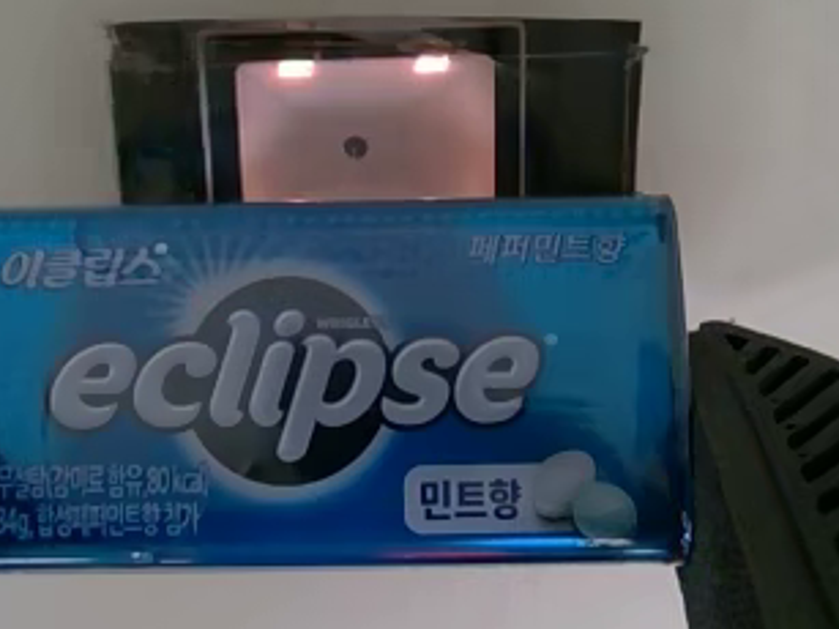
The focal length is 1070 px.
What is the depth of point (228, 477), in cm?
10.3
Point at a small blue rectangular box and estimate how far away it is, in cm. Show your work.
Pixel: (378, 381)
Edge pixels: (315, 205), (320, 563)
Size in pixels = √((320 − 315)² + (563 − 205)²) = 358 px
Actual size ≈ 3.5 cm
Distance = focal length × actual size / size in pixels = 1070 × 3.5 / 358 = 10.5 cm
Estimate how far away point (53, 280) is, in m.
0.11
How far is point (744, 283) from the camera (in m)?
0.15
